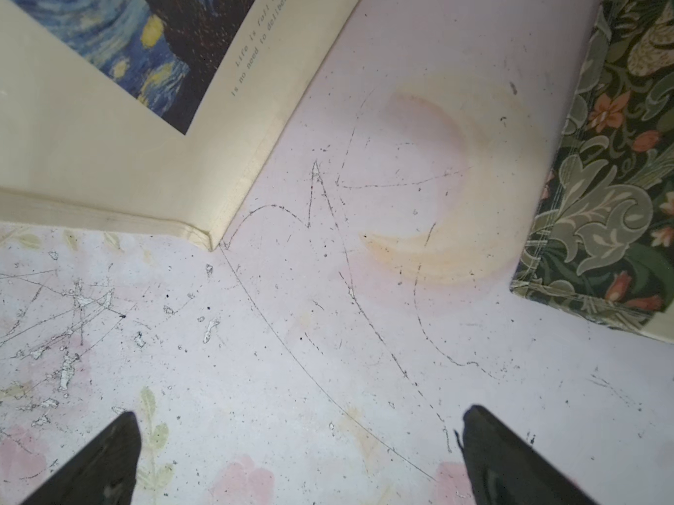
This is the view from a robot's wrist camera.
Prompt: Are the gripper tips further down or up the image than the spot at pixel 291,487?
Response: The gripper tips are further up in the image.

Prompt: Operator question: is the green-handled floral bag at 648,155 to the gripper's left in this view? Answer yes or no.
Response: No

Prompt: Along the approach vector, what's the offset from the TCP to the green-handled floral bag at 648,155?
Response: Around 123 mm to go.

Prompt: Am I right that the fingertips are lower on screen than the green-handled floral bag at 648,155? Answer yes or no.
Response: Yes.

